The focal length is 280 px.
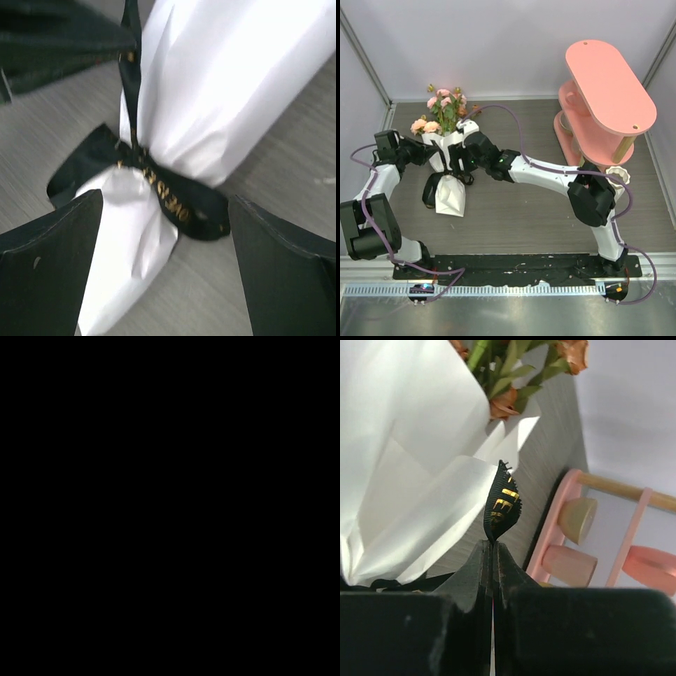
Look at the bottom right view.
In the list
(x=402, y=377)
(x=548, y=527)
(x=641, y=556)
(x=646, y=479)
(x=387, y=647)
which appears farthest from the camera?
(x=646, y=479)

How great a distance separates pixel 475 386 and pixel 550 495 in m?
0.441

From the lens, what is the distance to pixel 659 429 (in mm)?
613

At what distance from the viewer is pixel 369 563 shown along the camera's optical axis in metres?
0.163

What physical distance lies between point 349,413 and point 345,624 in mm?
141

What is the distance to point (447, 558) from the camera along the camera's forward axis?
35.4 cm

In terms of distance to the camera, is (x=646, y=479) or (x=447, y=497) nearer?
(x=447, y=497)

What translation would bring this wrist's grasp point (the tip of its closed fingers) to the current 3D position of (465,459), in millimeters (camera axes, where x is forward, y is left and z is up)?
(26, 18, 50)

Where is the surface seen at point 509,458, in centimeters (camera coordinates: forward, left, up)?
(22.3, -0.1, 4.0)

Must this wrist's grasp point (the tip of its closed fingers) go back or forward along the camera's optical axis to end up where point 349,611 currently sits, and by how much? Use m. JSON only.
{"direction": "back", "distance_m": 0.117}

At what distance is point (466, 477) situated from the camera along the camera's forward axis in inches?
6.99

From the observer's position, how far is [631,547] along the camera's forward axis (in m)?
0.587

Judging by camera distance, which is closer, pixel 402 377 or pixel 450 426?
pixel 402 377

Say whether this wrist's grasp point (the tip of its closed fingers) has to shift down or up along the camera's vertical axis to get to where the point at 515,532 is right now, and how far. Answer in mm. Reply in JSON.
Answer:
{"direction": "down", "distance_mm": 28}

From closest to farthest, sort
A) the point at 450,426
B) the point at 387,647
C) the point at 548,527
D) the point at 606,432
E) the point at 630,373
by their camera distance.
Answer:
the point at 387,647 → the point at 450,426 → the point at 630,373 → the point at 548,527 → the point at 606,432

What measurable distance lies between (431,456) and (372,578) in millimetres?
103

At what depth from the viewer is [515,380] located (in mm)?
261

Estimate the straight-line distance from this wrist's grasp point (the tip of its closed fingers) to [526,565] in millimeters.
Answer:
520

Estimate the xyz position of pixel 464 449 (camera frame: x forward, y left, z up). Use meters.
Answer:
(0.241, 0.039, 0.051)

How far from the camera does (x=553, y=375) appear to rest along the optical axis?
28.8 cm

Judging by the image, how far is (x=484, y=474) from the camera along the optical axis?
0.181m

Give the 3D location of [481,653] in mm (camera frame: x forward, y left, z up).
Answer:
(64, 6, -34)

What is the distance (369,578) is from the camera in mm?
168

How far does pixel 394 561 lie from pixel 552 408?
404 mm

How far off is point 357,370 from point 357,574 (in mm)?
114

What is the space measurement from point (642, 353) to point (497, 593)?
52.1 cm

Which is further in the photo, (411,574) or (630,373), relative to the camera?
(630,373)
